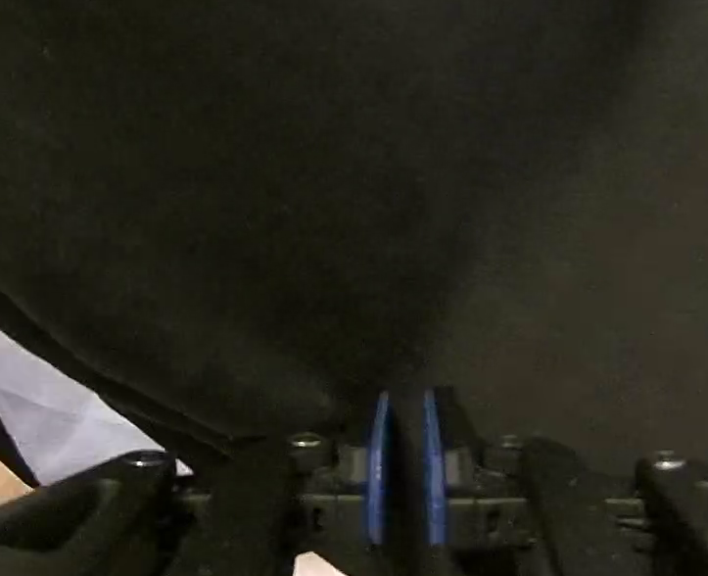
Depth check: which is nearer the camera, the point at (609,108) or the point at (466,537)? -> the point at (466,537)
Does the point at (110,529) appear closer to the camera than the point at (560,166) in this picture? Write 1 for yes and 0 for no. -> 1
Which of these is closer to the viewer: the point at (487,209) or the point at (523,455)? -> the point at (523,455)
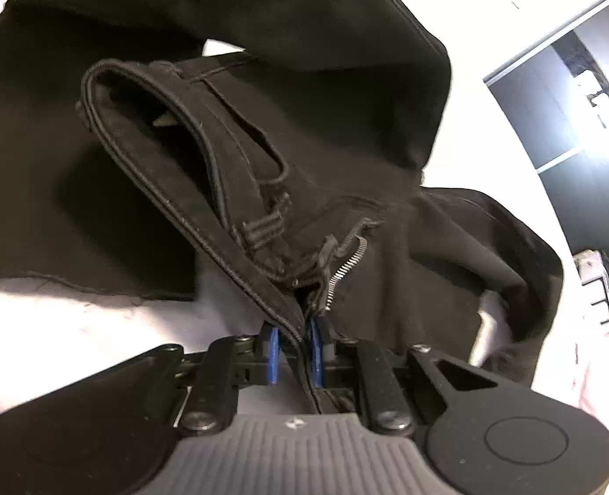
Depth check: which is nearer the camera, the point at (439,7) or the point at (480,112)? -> the point at (480,112)
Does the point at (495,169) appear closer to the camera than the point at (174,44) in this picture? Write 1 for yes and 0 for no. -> 0
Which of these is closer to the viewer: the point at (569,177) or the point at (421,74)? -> the point at (421,74)
